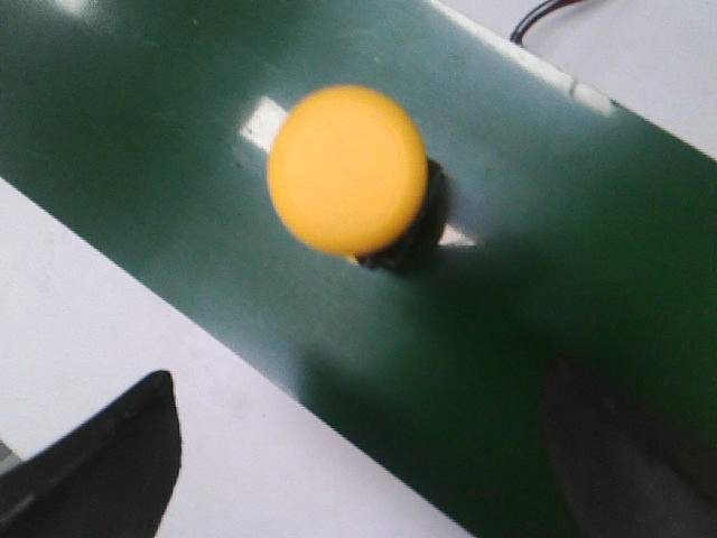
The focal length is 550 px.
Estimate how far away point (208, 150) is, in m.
0.21
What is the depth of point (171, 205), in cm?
20.8
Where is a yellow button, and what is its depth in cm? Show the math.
Location: (347, 159)
Opposite edges: (347, 86), (347, 254)
Size in pixels = 254 - 86 = 168 px
Real size ≈ 3.7 cm
Distance = focal length * real size / size in pixels = 550 * 3.7 / 168 = 12.1 cm
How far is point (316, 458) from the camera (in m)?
0.27
